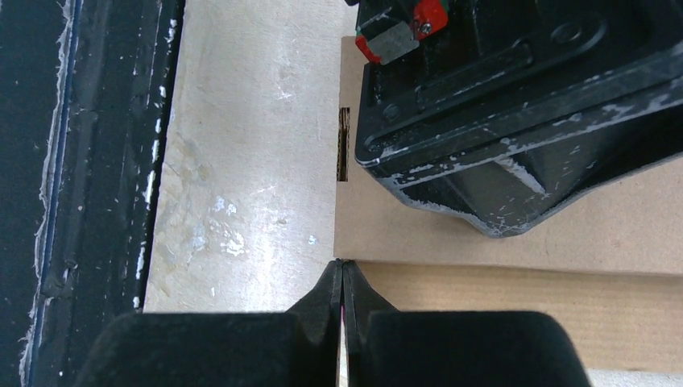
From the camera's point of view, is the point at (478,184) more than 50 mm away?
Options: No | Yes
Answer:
Yes
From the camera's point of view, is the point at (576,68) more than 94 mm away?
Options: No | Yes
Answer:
No
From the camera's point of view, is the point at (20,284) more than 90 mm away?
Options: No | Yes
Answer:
Yes
